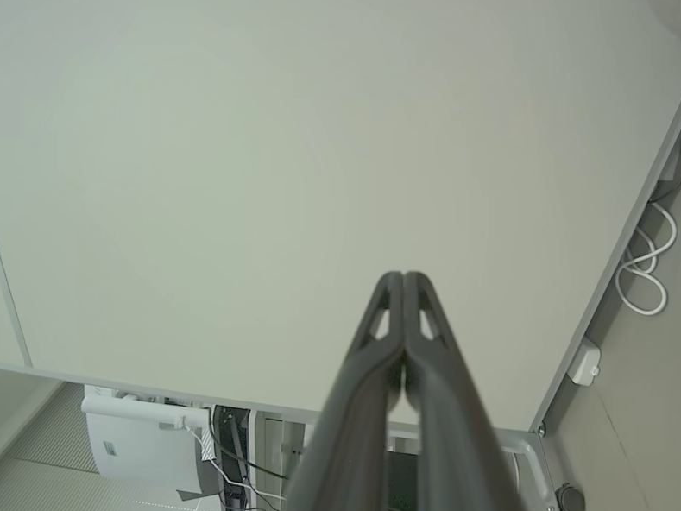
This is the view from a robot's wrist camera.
Question: Tell me if pixel (233, 254) is nearer to the camera than 70 in. Write 1 for yes and 0 for no.
Answer: 1

Question: Estimate the distance from the camera to pixel (253, 478). I need it in inches. Just the number.
Answer: 52

Question: What's the as-the-crow-flies distance from pixel (570, 169) to pixel (231, 143) in inches? Just the number.
Answer: 22

Question: what depth is pixel (370, 118) at
I need it in inches. Just the number.
Answer: 26

